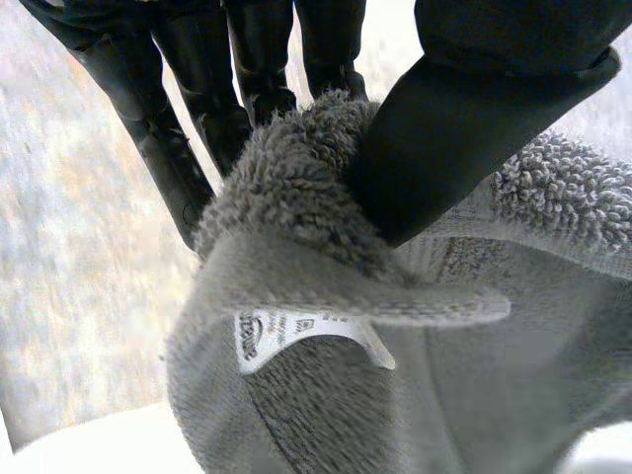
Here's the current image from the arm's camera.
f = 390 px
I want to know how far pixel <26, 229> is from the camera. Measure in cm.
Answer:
Approx. 61.3 centimetres
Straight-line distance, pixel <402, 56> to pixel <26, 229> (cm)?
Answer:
Approx. 73.0 centimetres
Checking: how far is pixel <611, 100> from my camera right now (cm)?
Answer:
Approx. 87.8 centimetres
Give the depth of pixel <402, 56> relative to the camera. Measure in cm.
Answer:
Approx. 75.1 centimetres
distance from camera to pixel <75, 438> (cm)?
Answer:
Approx. 61.8 centimetres
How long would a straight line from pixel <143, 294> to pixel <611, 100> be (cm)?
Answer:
Approx. 107.7 centimetres
